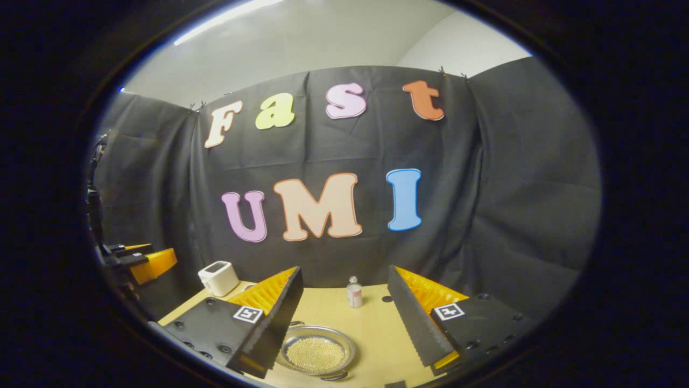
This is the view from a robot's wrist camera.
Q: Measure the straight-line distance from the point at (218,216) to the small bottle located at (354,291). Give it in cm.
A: 83.2
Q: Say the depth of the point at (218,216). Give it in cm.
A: 77.7
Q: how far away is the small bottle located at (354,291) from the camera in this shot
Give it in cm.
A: 61.7
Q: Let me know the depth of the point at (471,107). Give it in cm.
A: 69.1
